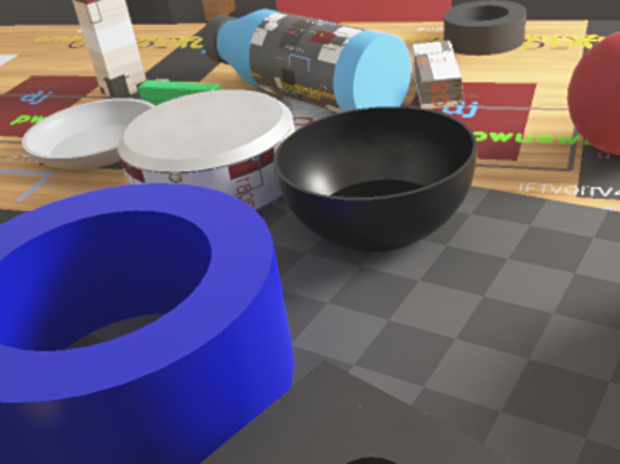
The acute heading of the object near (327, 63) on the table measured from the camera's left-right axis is 46 deg.
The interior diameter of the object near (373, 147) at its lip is 3.2 in.
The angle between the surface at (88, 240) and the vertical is 0 deg.
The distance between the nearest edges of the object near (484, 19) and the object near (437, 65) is 0.9 in.
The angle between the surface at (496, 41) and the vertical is 0 deg.
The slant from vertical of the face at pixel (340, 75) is 20 deg.
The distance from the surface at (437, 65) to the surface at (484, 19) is 4.2 in.
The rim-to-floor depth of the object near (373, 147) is 1.2 in.
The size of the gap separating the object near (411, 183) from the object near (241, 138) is 0.3 in.
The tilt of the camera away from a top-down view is 58 deg.
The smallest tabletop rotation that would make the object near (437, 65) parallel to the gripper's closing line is 90 deg.
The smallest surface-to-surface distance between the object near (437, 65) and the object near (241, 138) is 3.5 in.
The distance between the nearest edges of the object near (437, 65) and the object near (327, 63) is 0.2 in.
